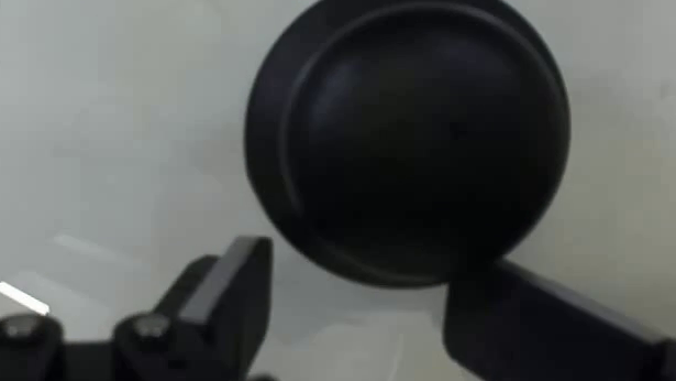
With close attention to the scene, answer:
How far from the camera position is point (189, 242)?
0.631 ft

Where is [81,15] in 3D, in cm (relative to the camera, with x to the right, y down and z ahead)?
(-6.0, -4.1, 18.3)

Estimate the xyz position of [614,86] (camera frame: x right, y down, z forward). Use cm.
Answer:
(6.1, -2.3, 19.3)

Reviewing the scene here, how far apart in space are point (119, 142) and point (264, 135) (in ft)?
0.213

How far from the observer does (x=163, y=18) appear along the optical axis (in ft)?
0.606

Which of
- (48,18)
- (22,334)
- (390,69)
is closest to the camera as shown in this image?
(22,334)

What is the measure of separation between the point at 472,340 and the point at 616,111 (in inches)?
2.70

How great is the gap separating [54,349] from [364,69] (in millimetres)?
64

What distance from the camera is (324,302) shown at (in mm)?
196

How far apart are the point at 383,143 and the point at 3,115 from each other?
103mm

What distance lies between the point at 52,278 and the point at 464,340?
0.324ft

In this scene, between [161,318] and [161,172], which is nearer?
[161,318]

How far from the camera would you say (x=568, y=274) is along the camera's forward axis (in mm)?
199

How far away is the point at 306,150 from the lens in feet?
0.437

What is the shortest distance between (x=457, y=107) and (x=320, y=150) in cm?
2.3

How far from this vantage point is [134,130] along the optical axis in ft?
0.616

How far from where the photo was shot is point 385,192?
13.4 centimetres

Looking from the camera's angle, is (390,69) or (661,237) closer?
(390,69)

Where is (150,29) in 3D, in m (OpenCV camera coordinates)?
(-0.044, -0.038, 0.185)

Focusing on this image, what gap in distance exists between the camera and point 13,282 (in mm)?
191

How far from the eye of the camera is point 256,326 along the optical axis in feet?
0.407

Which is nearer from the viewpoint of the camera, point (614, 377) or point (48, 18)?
point (614, 377)

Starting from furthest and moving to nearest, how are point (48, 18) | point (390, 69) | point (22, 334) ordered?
point (48, 18) > point (390, 69) > point (22, 334)
